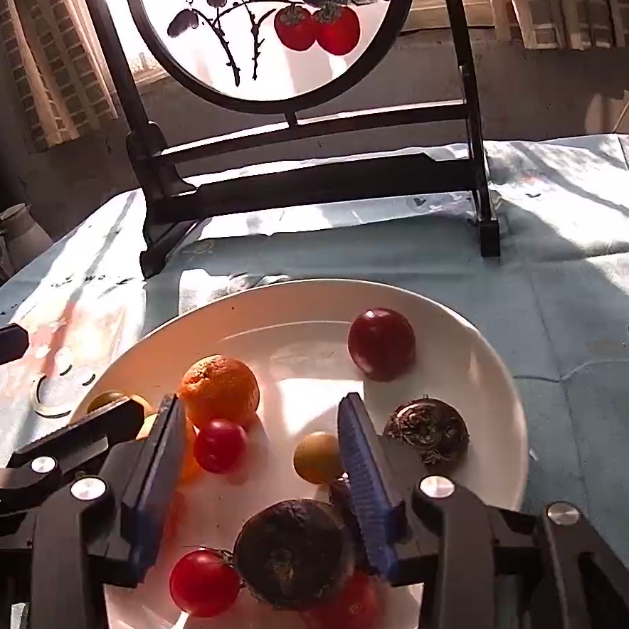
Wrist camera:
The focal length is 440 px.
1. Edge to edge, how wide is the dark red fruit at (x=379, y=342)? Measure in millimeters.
39 millimeters
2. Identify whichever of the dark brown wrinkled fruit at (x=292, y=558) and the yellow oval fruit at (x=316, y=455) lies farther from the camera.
the yellow oval fruit
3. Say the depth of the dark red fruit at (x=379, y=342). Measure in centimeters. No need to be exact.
24 centimeters
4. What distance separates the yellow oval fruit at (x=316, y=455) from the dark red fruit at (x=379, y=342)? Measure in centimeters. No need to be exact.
8 centimeters
